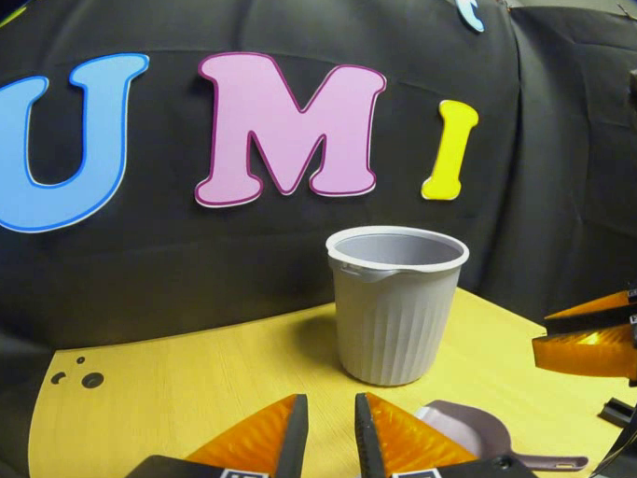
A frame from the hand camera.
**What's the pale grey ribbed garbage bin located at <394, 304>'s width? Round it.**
0.18 m

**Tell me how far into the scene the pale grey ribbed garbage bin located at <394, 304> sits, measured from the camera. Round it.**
0.41 m

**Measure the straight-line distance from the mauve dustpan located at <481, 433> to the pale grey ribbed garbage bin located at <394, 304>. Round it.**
0.27 m

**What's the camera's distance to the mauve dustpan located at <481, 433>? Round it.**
0.33 m

